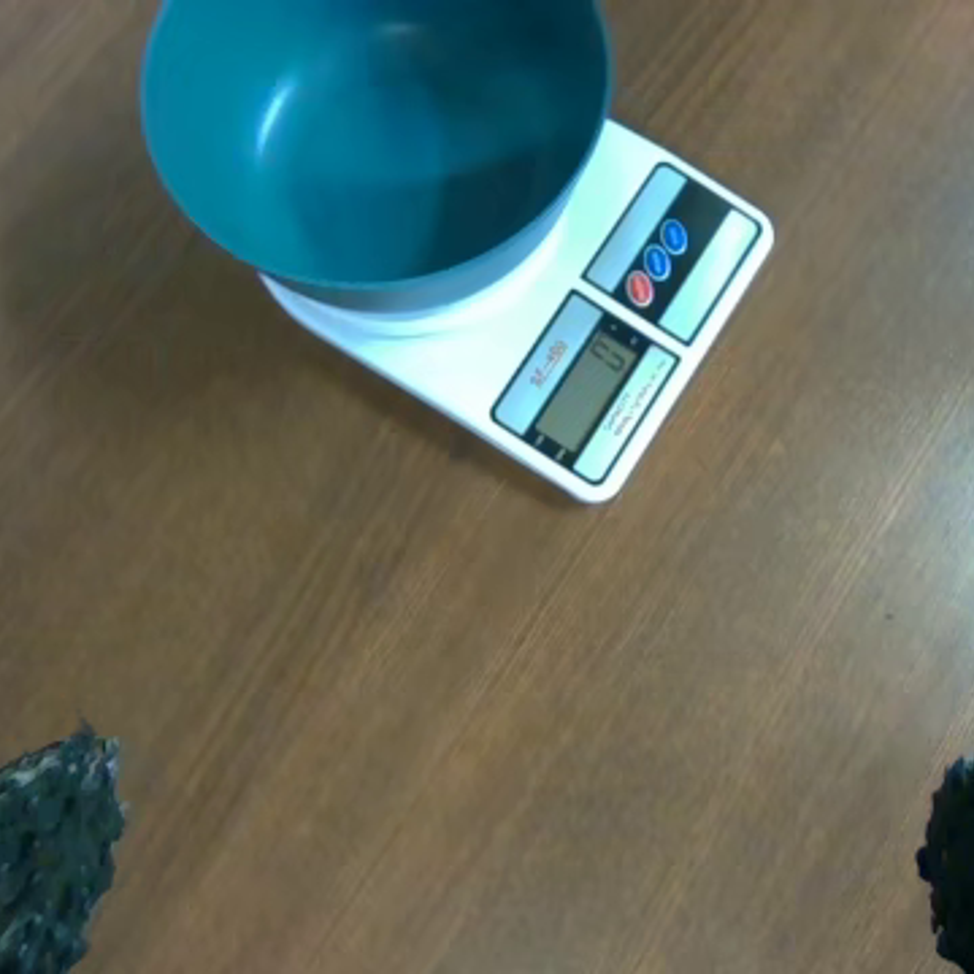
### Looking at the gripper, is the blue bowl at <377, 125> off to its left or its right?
left

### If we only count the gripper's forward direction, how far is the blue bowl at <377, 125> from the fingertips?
around 33.7 centimeters

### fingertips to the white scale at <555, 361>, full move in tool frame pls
right 0.8 centimeters, down 4.4 centimeters and forward 28.8 centimeters

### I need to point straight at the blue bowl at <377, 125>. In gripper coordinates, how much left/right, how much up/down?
left 6.9 centimeters and up 4.6 centimeters

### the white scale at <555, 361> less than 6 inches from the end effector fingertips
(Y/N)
N

